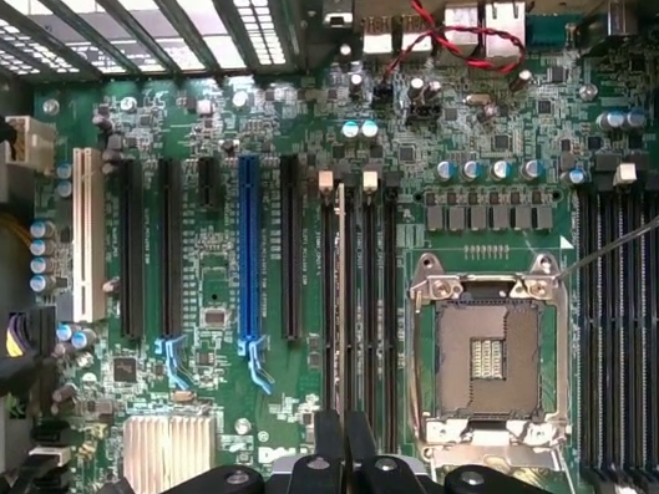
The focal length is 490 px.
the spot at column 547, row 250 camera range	245 millimetres
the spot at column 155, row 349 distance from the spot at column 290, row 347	70 millimetres
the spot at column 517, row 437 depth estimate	241 millimetres
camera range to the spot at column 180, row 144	248 millimetres
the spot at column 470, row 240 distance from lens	245 millimetres
